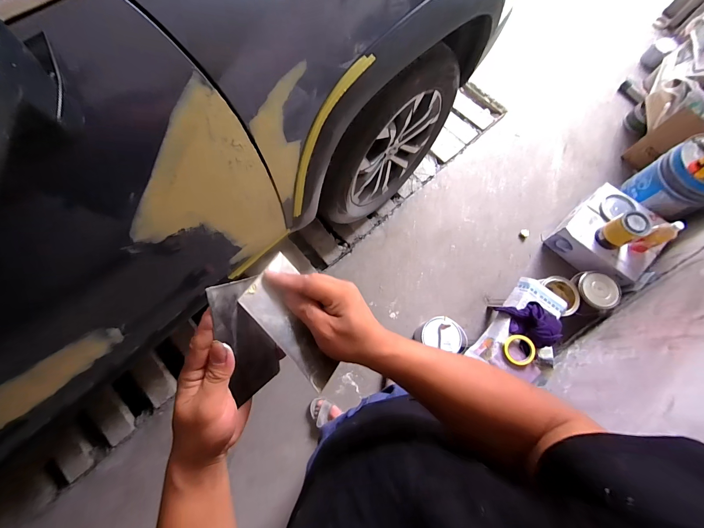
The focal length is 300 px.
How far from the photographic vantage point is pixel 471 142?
1.64 metres

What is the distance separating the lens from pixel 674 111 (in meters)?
1.33

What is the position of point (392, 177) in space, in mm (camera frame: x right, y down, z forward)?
(182, -394, 1378)

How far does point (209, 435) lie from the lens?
0.26 m

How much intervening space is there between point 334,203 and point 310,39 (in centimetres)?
71.2

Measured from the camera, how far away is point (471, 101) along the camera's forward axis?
175.5 cm

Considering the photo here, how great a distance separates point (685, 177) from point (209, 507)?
182.4 cm

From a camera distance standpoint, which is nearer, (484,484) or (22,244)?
(484,484)

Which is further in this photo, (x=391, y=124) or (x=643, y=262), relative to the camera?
(x=643, y=262)

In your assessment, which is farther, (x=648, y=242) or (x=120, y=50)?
(x=648, y=242)

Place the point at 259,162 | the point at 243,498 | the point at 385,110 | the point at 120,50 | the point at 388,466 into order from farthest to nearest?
the point at 243,498 > the point at 385,110 > the point at 259,162 > the point at 120,50 > the point at 388,466

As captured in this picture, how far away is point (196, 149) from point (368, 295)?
0.97 m

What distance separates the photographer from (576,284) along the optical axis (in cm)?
124.0

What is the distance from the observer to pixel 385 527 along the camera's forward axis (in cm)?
25.2

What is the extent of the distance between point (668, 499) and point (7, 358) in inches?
60.99

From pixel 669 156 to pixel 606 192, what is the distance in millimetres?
244

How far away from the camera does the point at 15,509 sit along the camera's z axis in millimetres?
1133

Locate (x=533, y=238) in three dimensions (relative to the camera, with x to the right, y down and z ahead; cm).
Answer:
(87.1, -12.1, 145.5)

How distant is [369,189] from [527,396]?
107.5 centimetres

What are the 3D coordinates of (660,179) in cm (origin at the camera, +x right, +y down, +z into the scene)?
(130.9, -35.8, 129.0)

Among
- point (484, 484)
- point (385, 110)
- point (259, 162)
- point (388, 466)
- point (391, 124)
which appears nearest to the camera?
point (484, 484)

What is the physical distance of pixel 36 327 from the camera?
3.358 feet

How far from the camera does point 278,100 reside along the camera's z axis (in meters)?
0.57
